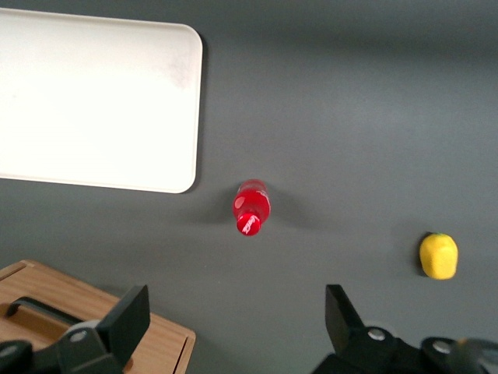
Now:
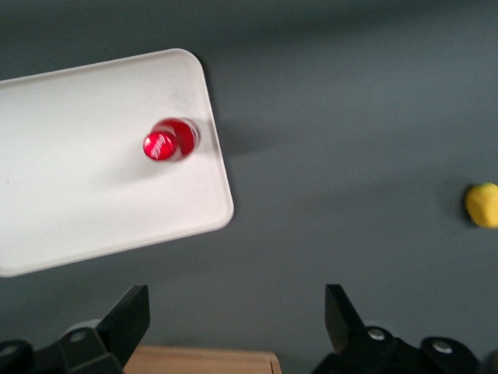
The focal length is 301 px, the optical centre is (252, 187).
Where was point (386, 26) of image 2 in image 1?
[380, 57]
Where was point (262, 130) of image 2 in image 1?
[241, 118]
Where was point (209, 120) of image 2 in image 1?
[196, 94]
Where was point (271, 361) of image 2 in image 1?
[189, 337]
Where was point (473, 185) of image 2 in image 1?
[431, 233]
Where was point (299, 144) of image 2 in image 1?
[271, 141]
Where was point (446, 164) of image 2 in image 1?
[409, 204]
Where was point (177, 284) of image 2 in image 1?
[126, 234]
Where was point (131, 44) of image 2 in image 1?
[150, 12]
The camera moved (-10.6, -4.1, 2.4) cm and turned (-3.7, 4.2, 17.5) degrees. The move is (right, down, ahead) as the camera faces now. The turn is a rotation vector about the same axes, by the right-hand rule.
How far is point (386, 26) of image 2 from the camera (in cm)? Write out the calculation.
Same point in image 1: (380, 57)
Lens distortion: small
Corrected for the turn = (380, 57) rotated by (3.7, -4.2, -17.5) degrees = (311, 7)
Disparity in x = 311 − 386 = -75 px
Pixels from centre = 311 − 252 = 59 px
Depth = (focal length × move right − pixels from centre × move ahead) ÷ disparity = (301 × (-10.6) − 59 × 2.4) ÷ (-75) = (-3190.6 − 141.6) ÷ (-75) = -3332.2 ÷ (-75) = 44.4 cm
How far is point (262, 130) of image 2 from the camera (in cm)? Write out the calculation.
Same point in image 1: (241, 118)
Lens distortion: small
Corrected for the turn = (241, 118) rotated by (3.7, -4.2, -17.5) degrees = (195, 107)
Disparity in x = 195 − 262 = -67 px
Pixels from centre = 195 − 252 = -57 px
Depth = (focal length × move right − pixels from centre × move ahead) ÷ disparity = (301 × (-10.6) − (-57) × 2.4) ÷ (-67) = (-3190.6 − (-136.8)) ÷ (-67) = -3053.8 ÷ (-67) = 45.6 cm
